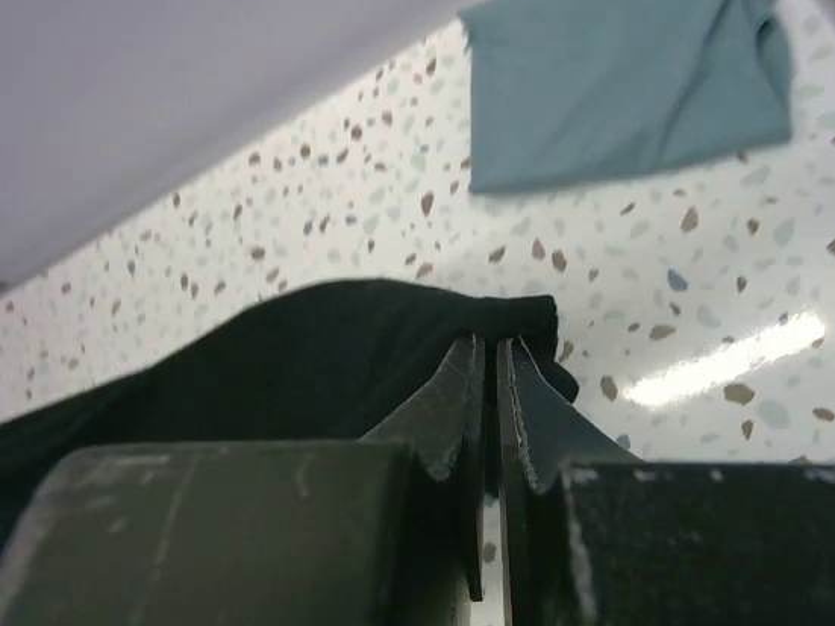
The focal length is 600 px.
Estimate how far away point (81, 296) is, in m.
0.775
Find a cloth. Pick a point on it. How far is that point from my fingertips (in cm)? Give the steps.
Where the fingertips would meet: pixel (491, 346), depth: about 14.9 cm
Cloth: pixel (641, 61), depth: about 52.5 cm
Ahead = object depth - fingertip depth = 52.5 - 14.9 = 37.6 cm
Right of the fingertips: about 12.9 cm
Down from the fingertips: about -20.6 cm
Total distance = sqrt(ahead^2 + right^2 + down^2) = sqrt(37.6^2 + 12.9^2 + (-20.6)^2) = 44.8 cm
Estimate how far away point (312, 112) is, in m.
0.704
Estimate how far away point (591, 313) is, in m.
0.507
